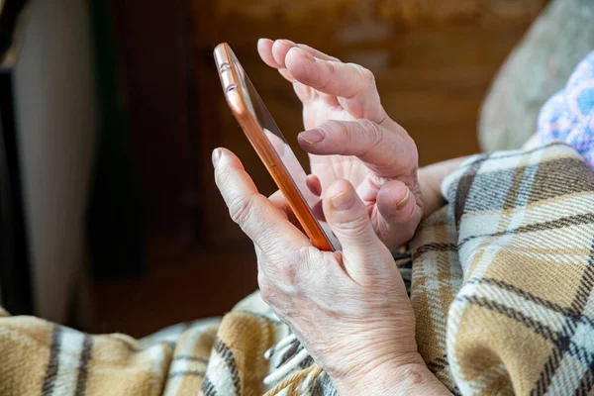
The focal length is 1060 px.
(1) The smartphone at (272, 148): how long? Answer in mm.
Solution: 135 mm
